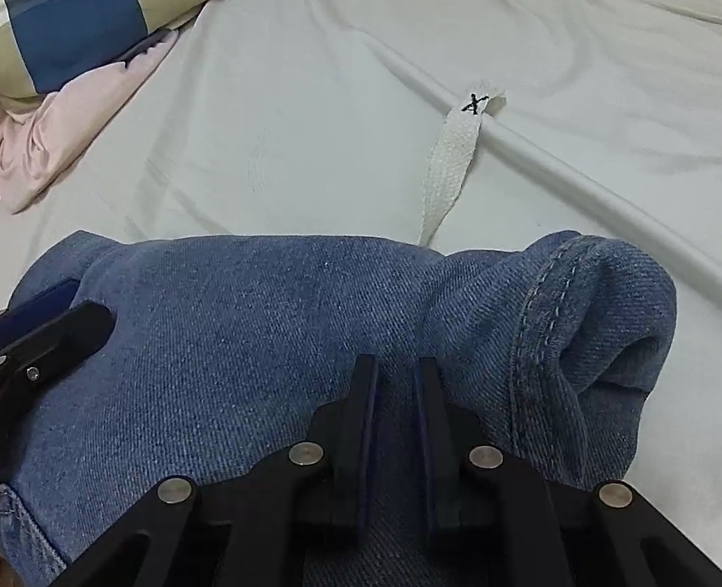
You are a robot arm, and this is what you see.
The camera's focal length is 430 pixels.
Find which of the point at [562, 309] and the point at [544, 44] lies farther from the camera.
the point at [544, 44]
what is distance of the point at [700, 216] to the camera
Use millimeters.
143 millimetres
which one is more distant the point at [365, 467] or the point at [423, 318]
the point at [423, 318]
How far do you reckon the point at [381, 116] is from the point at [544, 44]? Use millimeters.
125 millimetres
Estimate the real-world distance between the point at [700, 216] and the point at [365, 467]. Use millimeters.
177 millimetres
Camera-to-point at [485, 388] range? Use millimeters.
90 millimetres
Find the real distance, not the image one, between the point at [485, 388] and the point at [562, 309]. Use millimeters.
24 millimetres
